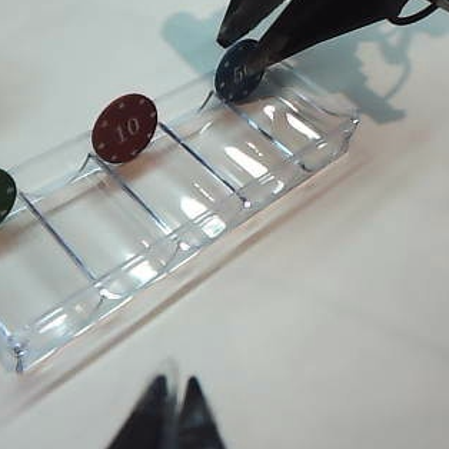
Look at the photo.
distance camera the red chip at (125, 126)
31.5 centimetres
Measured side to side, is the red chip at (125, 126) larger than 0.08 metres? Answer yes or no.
No
